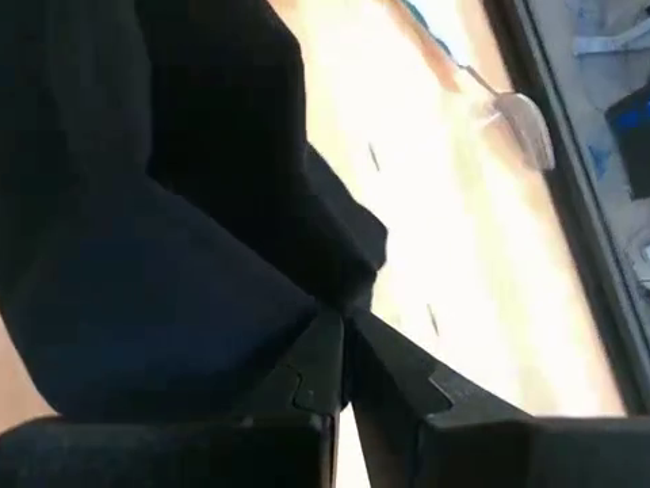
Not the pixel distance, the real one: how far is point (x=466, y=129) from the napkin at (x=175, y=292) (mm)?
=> 210 millimetres.
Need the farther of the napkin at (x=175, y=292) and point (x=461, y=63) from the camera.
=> Point (x=461, y=63).
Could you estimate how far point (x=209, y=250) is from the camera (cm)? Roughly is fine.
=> 13 centimetres.
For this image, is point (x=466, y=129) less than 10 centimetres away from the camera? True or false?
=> False.
